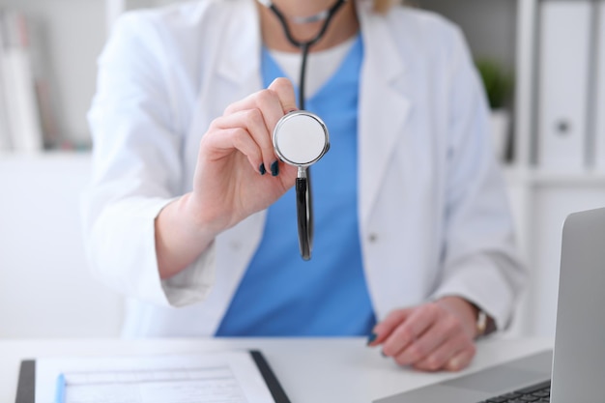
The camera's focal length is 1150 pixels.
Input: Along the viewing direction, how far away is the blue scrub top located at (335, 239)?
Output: 139.3 centimetres
